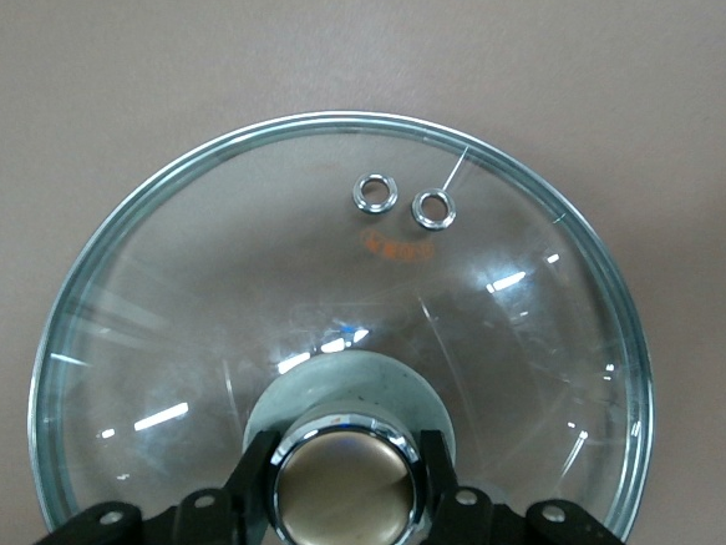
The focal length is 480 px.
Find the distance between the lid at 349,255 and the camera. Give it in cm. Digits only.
19.4
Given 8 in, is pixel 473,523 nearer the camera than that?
yes
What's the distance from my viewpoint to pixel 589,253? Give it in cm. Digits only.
19.0
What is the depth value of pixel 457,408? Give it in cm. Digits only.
20.4
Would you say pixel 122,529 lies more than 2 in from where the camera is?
yes
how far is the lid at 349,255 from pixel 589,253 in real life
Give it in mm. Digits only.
96
